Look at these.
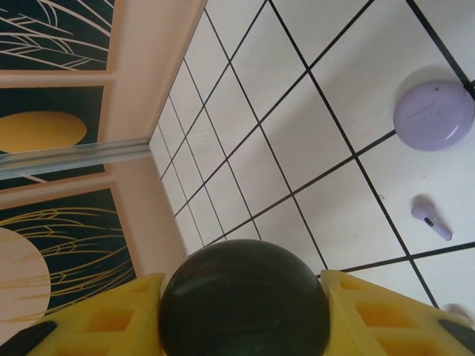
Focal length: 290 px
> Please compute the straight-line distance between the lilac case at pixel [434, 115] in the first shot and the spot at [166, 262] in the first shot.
roughly 647 mm
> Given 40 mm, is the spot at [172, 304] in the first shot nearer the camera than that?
no
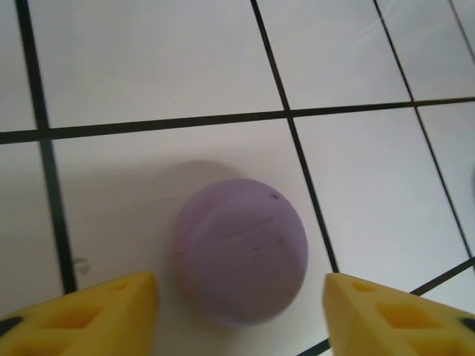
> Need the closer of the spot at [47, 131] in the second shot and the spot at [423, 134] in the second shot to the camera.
the spot at [47, 131] in the second shot
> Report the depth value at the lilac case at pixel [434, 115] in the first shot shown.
roughly 196 mm
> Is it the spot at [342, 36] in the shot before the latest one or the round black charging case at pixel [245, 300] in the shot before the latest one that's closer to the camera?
the round black charging case at pixel [245, 300] in the shot before the latest one
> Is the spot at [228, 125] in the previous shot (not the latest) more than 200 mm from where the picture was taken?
yes
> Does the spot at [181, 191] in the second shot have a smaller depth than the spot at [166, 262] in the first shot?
yes
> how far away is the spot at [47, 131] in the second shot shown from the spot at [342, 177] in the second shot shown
roughly 125 mm
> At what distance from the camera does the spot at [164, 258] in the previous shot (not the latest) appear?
roughly 715 mm
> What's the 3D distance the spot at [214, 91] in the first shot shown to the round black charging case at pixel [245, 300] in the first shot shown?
roughly 409 mm
